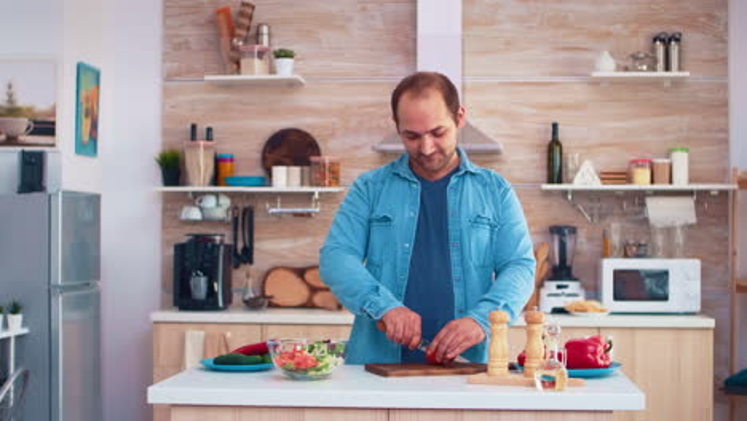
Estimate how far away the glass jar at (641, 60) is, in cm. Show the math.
Edges: (628, 61), (655, 61)
Physical size ≈ 13.7 cm
Apparent size = 655 − 628 = 27 px
Focal length ≈ 1140 px
Depth = focal length × physical size ÷ apparent size = 1140 × 13.7 ÷ 27 = 578.4 cm
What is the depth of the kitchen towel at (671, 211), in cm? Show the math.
Edges: (645, 212), (696, 210)
Physical size ≈ 25.6 cm
Apparent size = √((696 − 645)² + (212 − 210)²) = 51 px
Depth = focal length × physical size ÷ apparent size = 1140 × 25.6 ÷ 51 = 572.2 cm
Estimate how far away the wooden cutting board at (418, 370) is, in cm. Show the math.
Edges: (365, 370), (486, 368)
Physical size ≈ 28.4 cm
Apparent size = √((486 − 365)² + (370 − 368)²) = 121 px
Depth = focal length × physical size ÷ apparent size = 1140 × 28.4 ÷ 121 = 267.6 cm
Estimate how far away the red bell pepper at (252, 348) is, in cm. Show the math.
Edges: (231, 352), (267, 346)
Physical size ≈ 9.7 cm
Apparent size = √((267 − 231)² + (352 − 346)²) = 36 px
Depth = focal length × physical size ÷ apparent size = 1140 × 9.7 ÷ 36 = 307.2 cm
